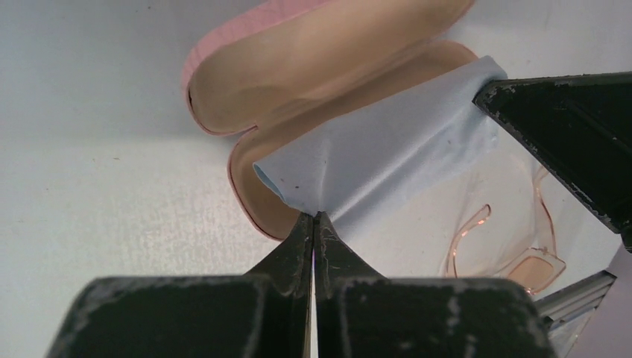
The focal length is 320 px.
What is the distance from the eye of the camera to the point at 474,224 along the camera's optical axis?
0.308 meters

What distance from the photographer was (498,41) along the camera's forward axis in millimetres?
223

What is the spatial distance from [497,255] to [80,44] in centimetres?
40.1

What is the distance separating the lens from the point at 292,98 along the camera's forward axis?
165 millimetres

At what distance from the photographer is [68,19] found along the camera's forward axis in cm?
11.9

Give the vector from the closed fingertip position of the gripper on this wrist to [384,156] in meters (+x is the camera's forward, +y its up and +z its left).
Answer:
(0.005, 0.029, -0.034)

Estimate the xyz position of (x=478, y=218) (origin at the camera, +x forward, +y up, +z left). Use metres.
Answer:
(0.307, -0.036, -0.155)

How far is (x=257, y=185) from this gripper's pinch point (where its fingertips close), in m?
0.034

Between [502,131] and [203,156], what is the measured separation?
24.0 cm

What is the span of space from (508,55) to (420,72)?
0.092 meters

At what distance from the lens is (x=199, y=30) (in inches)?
5.49

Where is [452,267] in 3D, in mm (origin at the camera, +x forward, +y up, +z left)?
(323, -88, -137)

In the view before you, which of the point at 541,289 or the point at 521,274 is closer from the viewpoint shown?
the point at 521,274

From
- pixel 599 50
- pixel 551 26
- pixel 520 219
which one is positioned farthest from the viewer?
pixel 520 219

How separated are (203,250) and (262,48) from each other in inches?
4.60

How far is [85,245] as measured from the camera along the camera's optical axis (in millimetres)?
155

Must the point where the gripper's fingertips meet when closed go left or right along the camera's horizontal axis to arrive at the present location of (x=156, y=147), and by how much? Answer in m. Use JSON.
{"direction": "left", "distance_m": 0.075}

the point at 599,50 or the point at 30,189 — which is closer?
the point at 30,189

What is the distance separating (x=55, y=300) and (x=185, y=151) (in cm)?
10.1

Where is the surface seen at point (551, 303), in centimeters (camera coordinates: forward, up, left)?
(51.8, -20.2, -38.2)

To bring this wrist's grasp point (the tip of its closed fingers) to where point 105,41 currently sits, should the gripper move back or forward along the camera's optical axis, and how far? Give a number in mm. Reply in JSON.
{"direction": "back", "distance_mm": 23}

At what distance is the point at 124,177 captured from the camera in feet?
0.494

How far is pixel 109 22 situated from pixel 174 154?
60 millimetres

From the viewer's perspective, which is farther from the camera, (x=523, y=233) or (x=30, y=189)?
(x=523, y=233)

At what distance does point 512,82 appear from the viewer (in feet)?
0.484

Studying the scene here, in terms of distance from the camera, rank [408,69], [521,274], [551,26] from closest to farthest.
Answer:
[408,69] < [551,26] < [521,274]

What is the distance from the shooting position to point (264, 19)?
145 mm
